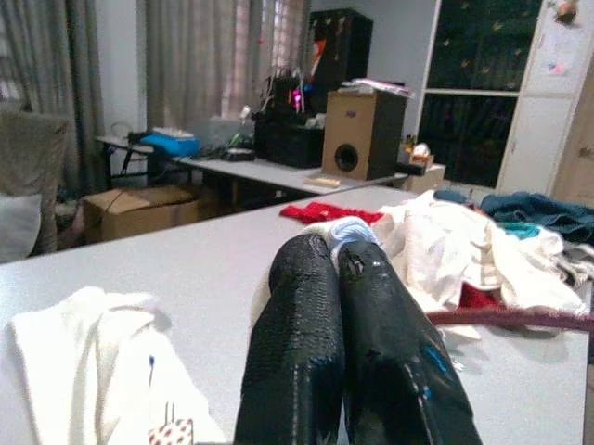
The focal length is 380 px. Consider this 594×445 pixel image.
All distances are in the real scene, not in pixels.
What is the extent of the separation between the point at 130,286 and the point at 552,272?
0.635 meters

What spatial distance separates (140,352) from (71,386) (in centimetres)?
6.0

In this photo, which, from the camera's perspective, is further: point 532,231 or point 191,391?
point 532,231

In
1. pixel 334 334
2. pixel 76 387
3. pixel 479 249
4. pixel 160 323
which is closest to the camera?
pixel 334 334

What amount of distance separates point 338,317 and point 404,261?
487mm

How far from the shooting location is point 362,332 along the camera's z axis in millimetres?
64

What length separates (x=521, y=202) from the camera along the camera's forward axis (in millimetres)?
764

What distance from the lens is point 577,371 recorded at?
0.424 m

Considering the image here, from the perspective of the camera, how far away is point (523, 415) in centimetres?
35.4

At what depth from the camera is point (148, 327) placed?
392mm

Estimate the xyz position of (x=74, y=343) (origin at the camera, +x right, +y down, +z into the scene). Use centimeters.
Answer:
(-22.4, 11.9, 37.3)

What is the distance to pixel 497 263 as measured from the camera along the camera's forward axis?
1.852 feet

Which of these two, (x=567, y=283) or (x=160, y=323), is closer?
(x=160, y=323)

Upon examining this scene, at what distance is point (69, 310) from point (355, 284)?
1.486 feet

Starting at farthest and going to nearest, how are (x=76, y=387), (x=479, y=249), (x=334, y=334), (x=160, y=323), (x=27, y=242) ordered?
1. (x=27, y=242)
2. (x=479, y=249)
3. (x=160, y=323)
4. (x=76, y=387)
5. (x=334, y=334)

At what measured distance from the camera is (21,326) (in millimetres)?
400

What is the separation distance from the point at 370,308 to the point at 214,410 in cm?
31.5

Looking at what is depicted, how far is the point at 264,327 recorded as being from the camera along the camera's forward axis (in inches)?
2.56

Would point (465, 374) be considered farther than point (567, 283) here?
No

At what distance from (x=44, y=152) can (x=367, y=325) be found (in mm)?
1374

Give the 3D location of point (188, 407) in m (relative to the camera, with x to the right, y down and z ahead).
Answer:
(-0.089, 0.149, 0.305)

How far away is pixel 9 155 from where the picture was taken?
3.916 ft

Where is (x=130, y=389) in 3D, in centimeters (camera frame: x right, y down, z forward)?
(-14.1, 13.9, 31.3)
